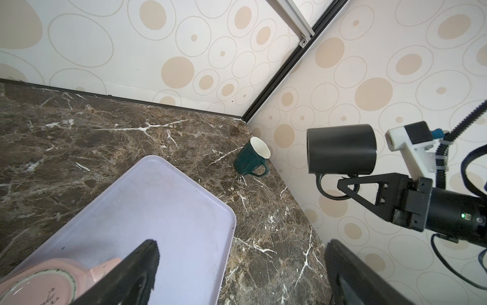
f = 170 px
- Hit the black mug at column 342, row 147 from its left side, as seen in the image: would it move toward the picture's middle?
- no
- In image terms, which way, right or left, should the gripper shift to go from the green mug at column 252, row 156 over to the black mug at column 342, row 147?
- right
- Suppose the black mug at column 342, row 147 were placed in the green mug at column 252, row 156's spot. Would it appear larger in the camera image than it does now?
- no
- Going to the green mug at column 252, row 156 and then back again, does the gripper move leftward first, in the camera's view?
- no
